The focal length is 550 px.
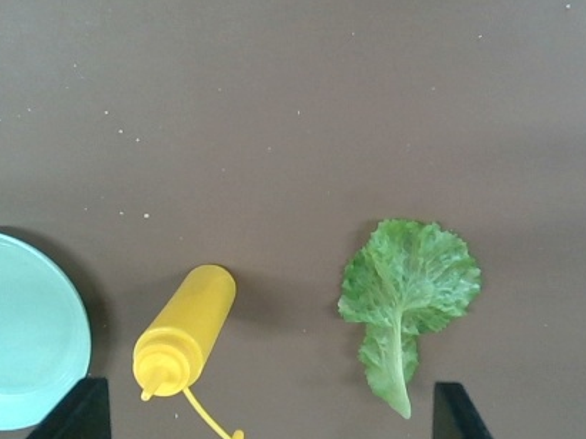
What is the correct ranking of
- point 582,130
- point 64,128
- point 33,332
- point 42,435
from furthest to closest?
point 33,332, point 64,128, point 582,130, point 42,435

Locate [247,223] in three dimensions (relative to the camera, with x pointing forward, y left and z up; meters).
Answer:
(0.490, 0.040, -0.003)

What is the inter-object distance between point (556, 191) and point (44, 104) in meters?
0.445

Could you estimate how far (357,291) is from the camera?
0.490 m

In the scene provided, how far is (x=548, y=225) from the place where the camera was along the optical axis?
0.468m

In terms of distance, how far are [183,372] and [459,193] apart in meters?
0.267

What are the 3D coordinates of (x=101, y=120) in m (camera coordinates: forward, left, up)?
(0.475, 0.164, 0.085)

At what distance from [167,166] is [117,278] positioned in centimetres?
11.8

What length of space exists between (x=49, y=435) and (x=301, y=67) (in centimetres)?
37.4

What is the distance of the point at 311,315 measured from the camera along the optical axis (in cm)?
50.9

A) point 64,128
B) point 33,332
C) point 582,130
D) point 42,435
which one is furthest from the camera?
point 33,332

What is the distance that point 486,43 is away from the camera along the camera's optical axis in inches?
17.03

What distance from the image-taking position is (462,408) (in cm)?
13.1

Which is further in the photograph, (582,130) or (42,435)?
(582,130)

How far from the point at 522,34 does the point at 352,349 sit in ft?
1.017

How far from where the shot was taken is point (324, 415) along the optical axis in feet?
1.758

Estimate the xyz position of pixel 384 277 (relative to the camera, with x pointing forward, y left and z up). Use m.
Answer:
(0.474, -0.078, -0.049)

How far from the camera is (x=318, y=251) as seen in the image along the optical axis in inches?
19.37

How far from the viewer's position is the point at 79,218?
0.502 metres

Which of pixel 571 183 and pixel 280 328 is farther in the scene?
pixel 280 328

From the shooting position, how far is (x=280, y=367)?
1.725 ft

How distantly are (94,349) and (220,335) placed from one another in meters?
0.123
